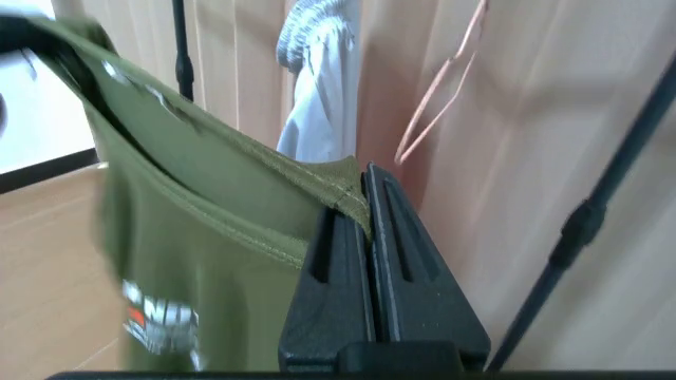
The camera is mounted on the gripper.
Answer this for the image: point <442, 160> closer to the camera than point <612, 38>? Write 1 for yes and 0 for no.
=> 0
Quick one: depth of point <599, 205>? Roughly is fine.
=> It's about 352 millimeters away.
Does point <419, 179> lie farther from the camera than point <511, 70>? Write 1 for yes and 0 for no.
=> 1
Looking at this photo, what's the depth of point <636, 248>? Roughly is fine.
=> Point <636, 248> sits about 519 millimeters away.
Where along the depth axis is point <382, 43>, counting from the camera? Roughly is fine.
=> 581 millimeters.
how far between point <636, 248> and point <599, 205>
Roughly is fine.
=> My estimate is 261 millimeters.
